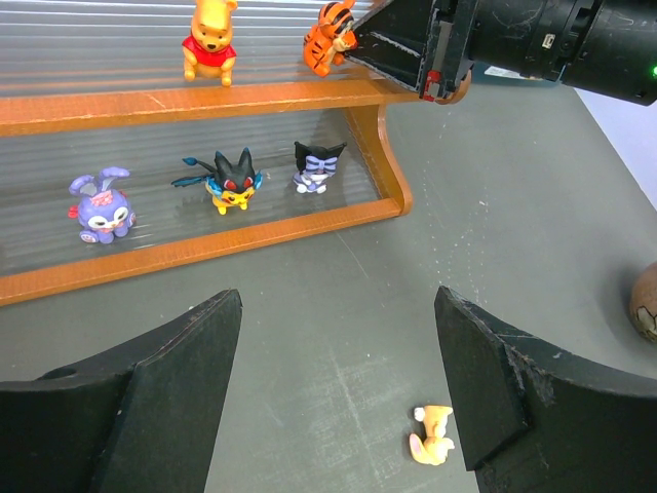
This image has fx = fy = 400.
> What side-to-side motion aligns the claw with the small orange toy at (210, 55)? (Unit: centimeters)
left 7.6 cm
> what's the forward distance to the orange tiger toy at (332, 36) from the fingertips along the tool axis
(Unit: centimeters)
19.5 cm
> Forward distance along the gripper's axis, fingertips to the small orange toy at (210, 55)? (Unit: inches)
6.3 in
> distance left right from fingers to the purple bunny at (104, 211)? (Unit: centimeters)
left 16.9 cm
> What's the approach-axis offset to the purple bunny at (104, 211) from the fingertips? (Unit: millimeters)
123 mm
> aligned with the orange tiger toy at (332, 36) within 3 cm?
yes
